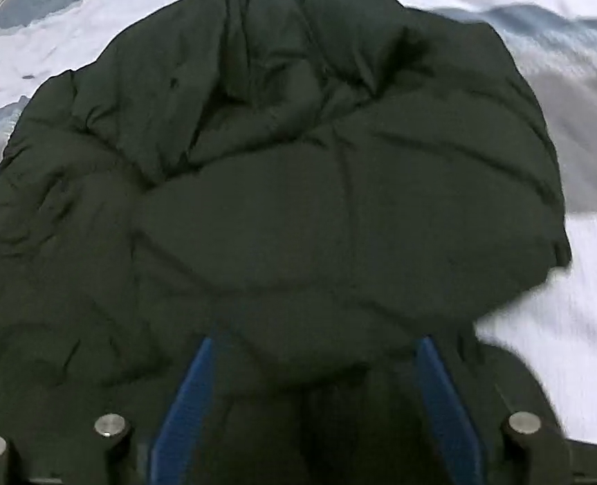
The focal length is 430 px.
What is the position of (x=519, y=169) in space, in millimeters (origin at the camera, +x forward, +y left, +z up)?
(220, -127, 42)

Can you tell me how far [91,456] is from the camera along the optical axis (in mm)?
64

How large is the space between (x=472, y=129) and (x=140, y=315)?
0.221 meters

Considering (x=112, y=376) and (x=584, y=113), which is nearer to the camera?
(x=112, y=376)

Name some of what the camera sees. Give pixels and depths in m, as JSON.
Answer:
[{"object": "jacket", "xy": [322, 178], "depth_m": 0.228}]

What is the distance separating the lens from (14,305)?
0.864ft

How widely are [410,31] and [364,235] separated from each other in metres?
0.156

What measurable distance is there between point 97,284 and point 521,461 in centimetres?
24.5

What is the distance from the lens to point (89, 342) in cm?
23.1

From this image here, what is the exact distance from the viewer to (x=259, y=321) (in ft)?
0.692

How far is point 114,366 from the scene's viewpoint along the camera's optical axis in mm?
224

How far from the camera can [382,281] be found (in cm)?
20.9

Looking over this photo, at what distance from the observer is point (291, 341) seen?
207 mm

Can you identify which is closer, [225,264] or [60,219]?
[225,264]

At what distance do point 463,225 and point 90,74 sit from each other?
378 millimetres

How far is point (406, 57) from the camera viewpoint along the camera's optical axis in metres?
0.276

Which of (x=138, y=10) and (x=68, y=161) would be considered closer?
(x=68, y=161)

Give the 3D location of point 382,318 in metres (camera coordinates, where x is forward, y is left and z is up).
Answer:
(0.207, -0.042, -0.038)
